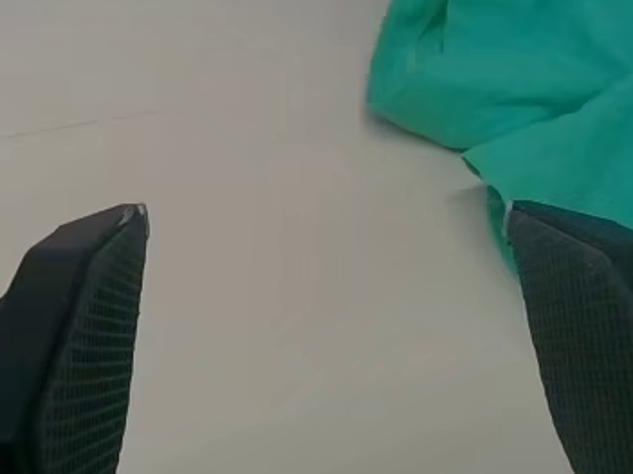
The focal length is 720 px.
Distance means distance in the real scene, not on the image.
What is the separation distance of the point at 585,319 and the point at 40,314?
0.059m

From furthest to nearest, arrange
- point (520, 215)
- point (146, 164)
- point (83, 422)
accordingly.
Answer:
point (146, 164), point (520, 215), point (83, 422)

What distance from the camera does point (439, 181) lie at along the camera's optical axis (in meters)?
0.261

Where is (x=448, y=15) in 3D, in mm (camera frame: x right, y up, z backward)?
(61, 102, -322)

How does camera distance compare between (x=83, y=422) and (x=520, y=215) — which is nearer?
(x=83, y=422)

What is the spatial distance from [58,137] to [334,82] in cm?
12.3

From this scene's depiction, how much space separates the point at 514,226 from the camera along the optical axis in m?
0.103

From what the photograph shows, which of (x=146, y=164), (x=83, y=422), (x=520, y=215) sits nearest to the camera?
(x=83, y=422)

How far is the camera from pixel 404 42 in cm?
31.5

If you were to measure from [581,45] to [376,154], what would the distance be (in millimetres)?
111

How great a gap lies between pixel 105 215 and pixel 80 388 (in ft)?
0.098

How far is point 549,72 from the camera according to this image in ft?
0.924

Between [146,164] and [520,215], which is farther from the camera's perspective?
[146,164]

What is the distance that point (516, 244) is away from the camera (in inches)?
4.05

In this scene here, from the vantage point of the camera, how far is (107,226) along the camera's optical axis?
87 mm

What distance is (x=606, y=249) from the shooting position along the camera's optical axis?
0.080 meters

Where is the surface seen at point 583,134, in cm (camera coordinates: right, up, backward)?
(9.0, 3.5, -24.2)

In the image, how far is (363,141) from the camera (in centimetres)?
28.0

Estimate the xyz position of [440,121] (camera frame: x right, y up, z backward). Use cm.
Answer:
(4.7, 4.4, -27.2)

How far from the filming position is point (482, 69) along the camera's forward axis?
0.917ft

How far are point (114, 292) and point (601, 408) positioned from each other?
5.6 centimetres
